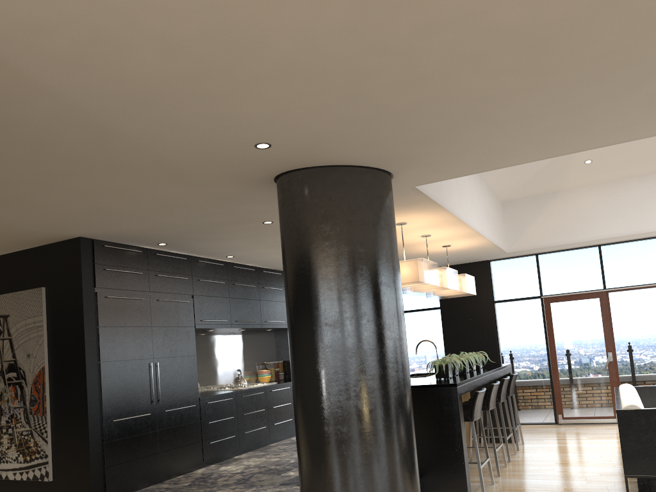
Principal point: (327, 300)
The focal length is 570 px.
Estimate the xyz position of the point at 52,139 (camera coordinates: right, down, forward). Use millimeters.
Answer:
(-1517, -883, 3118)

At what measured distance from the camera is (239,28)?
7.25 ft

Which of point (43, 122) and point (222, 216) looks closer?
point (43, 122)

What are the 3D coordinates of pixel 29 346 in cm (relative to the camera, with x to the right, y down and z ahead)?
(-296, 46, 561)

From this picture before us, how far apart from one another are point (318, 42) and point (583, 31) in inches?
45.3

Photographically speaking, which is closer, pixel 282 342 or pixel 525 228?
pixel 525 228

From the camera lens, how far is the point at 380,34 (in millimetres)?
2338

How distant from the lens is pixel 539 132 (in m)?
3.64

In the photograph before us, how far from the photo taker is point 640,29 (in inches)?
97.2

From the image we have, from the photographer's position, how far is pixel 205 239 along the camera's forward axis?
6.00 metres

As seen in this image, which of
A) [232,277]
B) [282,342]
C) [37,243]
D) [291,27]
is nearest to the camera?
[291,27]

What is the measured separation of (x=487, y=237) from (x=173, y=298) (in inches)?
159

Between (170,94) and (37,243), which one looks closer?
(170,94)

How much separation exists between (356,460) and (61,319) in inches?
132

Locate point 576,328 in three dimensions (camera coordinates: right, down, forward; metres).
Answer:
(3.88, 0.45, 8.81)

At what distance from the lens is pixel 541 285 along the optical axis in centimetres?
911

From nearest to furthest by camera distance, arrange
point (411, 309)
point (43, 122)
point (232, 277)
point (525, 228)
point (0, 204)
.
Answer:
point (43, 122) → point (0, 204) → point (232, 277) → point (525, 228) → point (411, 309)

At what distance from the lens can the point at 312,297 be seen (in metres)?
3.88

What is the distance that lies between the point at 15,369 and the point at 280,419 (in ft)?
11.9

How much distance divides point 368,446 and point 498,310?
626 centimetres

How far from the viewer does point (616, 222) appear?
26.7 ft

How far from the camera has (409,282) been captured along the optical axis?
18.6ft

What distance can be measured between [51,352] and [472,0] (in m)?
4.95
